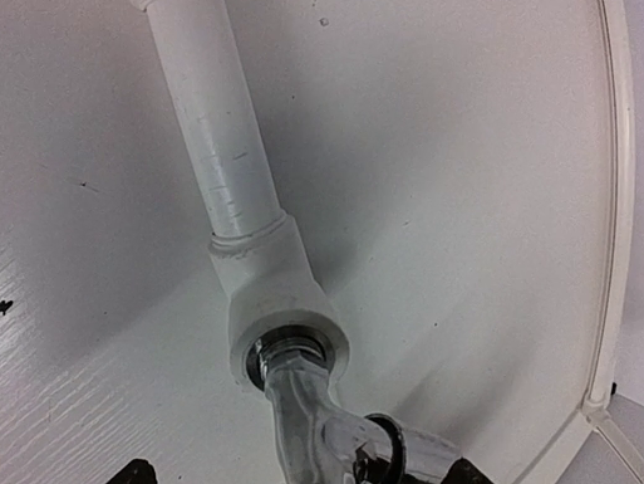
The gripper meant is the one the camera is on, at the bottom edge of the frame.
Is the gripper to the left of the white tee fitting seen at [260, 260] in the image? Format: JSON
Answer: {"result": false}
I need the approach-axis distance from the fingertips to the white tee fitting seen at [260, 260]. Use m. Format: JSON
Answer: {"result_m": 0.072}
